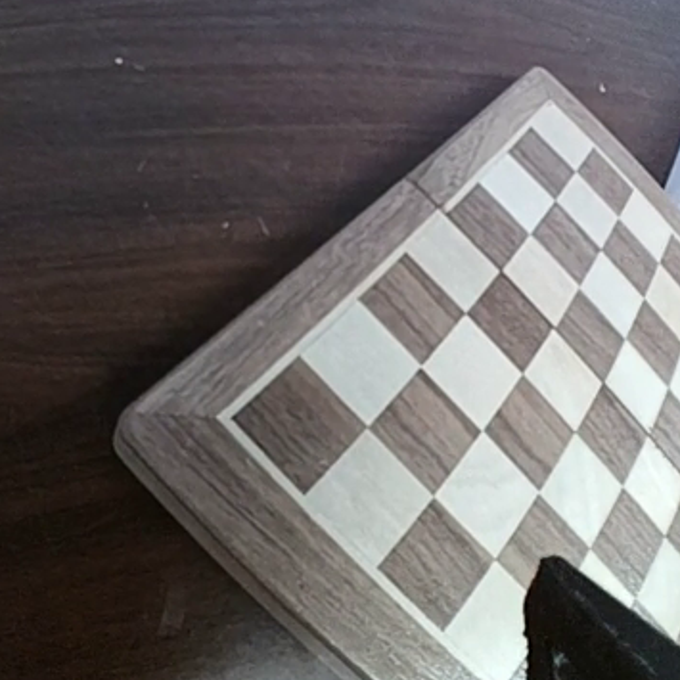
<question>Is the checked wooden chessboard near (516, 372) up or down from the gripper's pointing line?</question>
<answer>down</answer>
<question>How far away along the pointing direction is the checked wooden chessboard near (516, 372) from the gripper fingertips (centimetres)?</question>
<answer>11.8 centimeters</answer>
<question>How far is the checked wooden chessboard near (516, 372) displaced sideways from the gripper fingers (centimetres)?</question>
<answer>right by 9.1 centimeters</answer>
